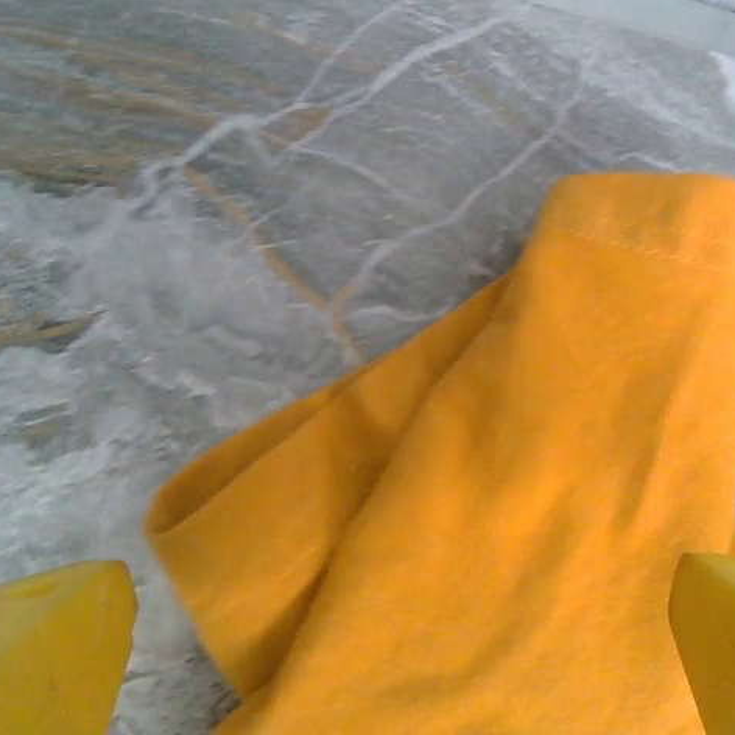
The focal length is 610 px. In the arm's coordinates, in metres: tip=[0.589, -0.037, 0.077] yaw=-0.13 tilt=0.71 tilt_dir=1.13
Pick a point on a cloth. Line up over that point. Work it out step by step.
Cloth: at (436, 548)
Spot straight below the gripper: (358, 568)
Error right in the picture ≈ 0.017 m
Error up in the picture ≈ 0.003 m
Picture right, in the arm's axes = (cos(yaw), sin(yaw)) = (cos(-0.13), sin(-0.13)) = (0.992, -0.130)
Picture up, in the arm's axes = (-sin(yaw), cos(yaw)) = (0.130, 0.992)
Move = error right × picture right + error up × picture up = 0.017 × (0.992, -0.130) + 0.003 × (0.130, 0.992) = (0.017, 0.001) m
Target = tip + move = (0.589, -0.037) + (0.017, 0.001) = (0.606, -0.036) m
Length of the move = √(0.017² + 0.001²) = 0.017 m
Lined up before moving (within 0.02 m)? 0.017 < 0.02, so yes
